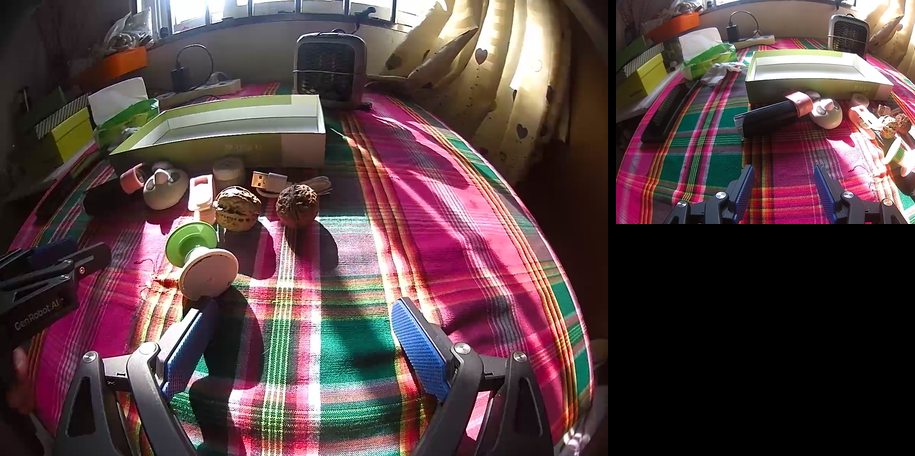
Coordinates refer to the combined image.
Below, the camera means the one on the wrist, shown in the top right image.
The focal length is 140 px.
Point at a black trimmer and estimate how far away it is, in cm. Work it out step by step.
Pixel: (771, 117)
Opposite edges: (737, 129), (811, 99)
Apparent size = sqrt((811 - 737)^2 + (129 - 99)^2) = 80 px
True size ≈ 8.1 cm
Distance = focal length * true size / apparent size = 140 * 8.1 / 80 = 14.2 cm
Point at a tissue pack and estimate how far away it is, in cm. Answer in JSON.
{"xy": [707, 56], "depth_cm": 26.4}
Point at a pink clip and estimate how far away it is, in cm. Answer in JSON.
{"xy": [861, 117], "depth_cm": 14.8}
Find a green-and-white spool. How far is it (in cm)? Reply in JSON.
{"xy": [900, 155], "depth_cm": 10.4}
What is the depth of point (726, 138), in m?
0.153
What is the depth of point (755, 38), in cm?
42.1
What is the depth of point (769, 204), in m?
0.106
